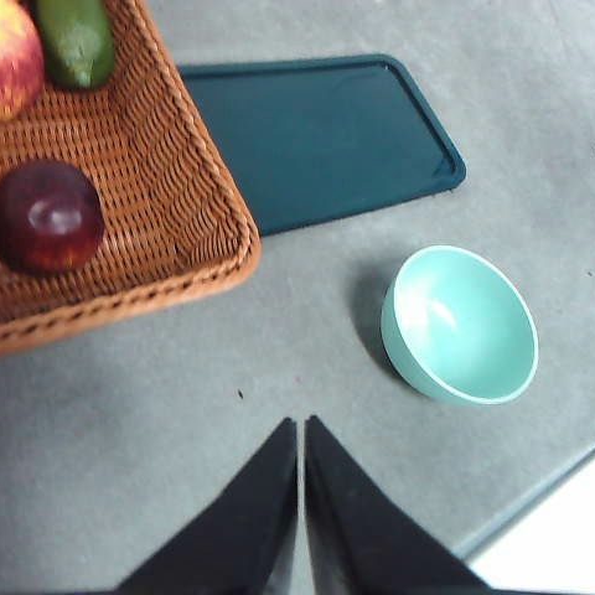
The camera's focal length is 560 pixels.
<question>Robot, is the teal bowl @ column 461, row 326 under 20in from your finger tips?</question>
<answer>yes</answer>
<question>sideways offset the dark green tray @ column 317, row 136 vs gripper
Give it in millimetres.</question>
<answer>Best guess: 13mm right.</answer>
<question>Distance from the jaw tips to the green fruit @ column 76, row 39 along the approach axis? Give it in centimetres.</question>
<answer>30.5cm more.</answer>
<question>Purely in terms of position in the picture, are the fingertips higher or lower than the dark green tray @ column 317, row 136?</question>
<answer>The fingertips are lower in the picture.</answer>
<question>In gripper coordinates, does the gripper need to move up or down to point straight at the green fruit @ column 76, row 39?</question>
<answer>Move the gripper up.</answer>
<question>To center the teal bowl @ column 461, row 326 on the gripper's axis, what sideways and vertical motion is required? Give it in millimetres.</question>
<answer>The gripper should go 129mm right and 112mm down.</answer>
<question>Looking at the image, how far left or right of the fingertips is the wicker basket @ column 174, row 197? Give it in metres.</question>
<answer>0.089m left, roughly.</answer>
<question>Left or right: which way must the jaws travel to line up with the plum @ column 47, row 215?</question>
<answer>For the plum @ column 47, row 215, it's left.</answer>
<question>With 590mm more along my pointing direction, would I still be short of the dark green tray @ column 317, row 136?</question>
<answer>no</answer>
